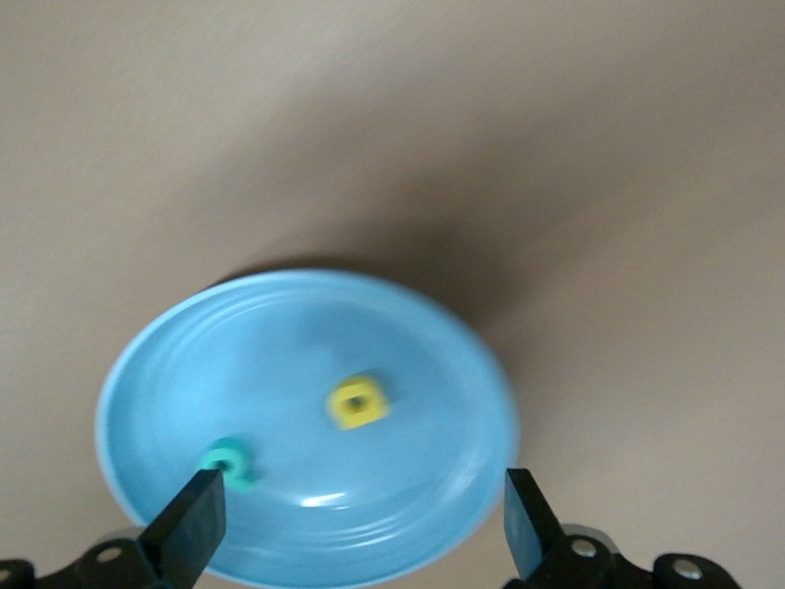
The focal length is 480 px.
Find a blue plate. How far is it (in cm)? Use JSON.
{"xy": [345, 506], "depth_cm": 26.8}
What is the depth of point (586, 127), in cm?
20.3
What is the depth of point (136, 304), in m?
0.220
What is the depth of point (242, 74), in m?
0.186
